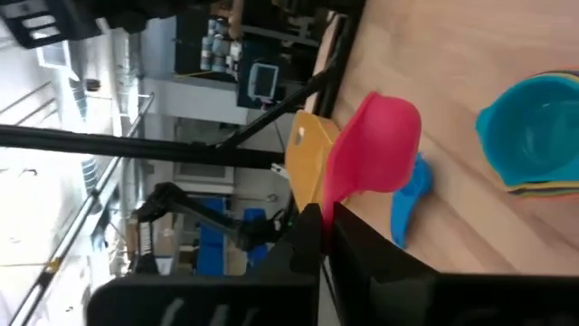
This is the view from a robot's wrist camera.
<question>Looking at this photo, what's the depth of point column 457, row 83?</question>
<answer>Approx. 0.32m.</answer>
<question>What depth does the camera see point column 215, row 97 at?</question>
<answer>Approx. 4.81m.</answer>
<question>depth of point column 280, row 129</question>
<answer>Approx. 3.90m.</answer>
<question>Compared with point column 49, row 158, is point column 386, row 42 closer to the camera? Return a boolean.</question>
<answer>True</answer>
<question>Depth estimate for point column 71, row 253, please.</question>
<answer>Approx. 2.80m.</answer>
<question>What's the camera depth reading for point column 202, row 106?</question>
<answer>Approx. 4.84m.</answer>
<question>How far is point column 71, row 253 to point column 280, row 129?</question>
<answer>Approx. 2.63m.</answer>
